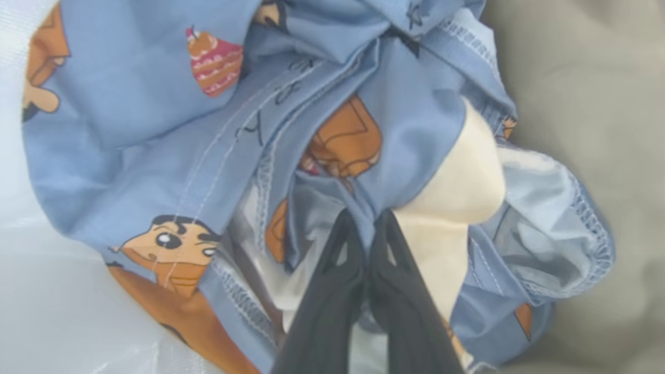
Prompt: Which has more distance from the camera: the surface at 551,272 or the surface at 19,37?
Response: surface at 19,37

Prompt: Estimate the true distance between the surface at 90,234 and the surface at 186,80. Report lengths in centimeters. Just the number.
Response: 6.3

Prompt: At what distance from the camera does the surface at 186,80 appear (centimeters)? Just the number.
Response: 11.8

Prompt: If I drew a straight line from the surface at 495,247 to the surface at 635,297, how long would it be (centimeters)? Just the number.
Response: 5.1

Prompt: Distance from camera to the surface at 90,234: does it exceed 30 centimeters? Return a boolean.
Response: False

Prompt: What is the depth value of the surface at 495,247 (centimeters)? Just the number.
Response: 14.4

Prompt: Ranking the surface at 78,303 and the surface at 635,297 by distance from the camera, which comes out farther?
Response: surface at 78,303

